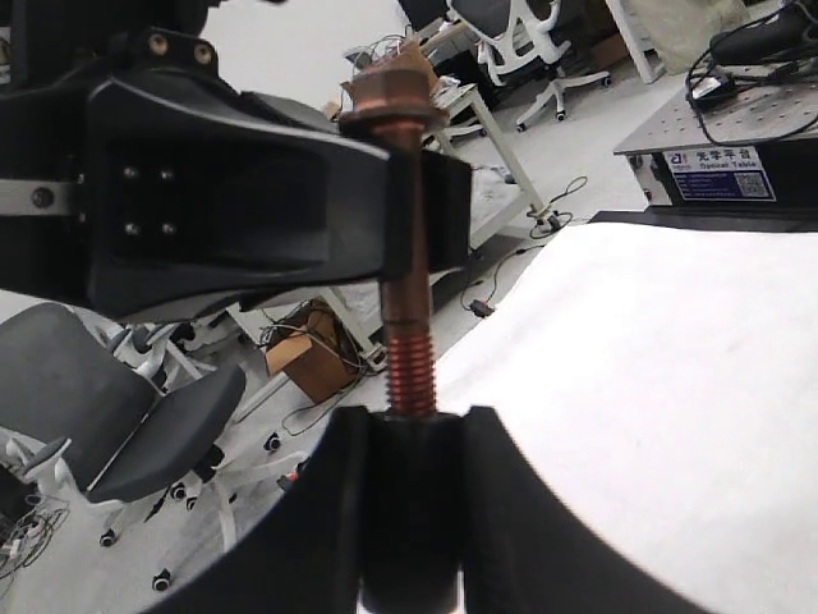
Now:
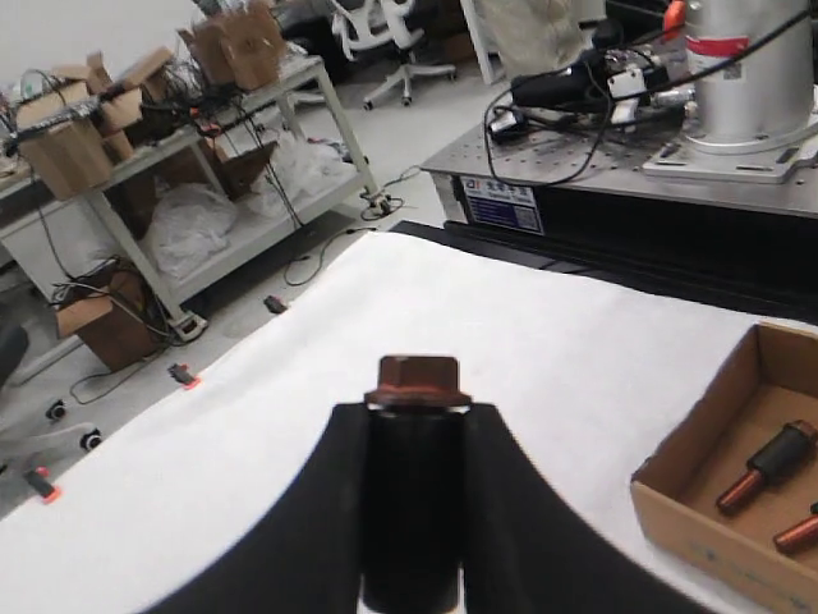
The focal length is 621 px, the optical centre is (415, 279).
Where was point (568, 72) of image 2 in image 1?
[775, 18]
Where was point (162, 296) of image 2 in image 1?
[353, 329]
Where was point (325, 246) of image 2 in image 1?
[497, 268]
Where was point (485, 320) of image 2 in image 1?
[726, 292]
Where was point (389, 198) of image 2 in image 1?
[557, 214]
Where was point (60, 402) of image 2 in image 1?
[275, 434]
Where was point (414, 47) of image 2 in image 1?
[562, 61]
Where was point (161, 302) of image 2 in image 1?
[352, 336]
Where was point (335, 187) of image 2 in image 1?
[501, 209]
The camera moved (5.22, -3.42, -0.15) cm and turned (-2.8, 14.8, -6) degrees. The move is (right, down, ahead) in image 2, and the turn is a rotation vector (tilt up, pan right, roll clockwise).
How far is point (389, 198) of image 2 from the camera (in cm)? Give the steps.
Same point in image 1: (557, 214)
Lens distortion: small
Corrected for the turn = (557, 214) rotated by (2.8, -14.8, 6) degrees = (402, 192)
Disparity in x = 402 - 389 = 13 px
Pixels from centre = 402 - 415 = -13 px
Depth = (focal length * move right - pixels from centre * move ahead) / disparity = (621 * 5.22 - (-13) * (-0.15)) / 13 = (3241.62 - 1.95) / 13 = 3239.67 / 13 = 249.2 cm
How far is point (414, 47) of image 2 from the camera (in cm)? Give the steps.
Same point in image 1: (562, 61)
Lens distortion: small
Corrected for the turn = (562, 61) rotated by (2.8, -14.8, 6) degrees = (423, 42)
Disparity in x = 423 - 414 = 9 px, too small to triangulate
Estimated depth: about 356.1 cm
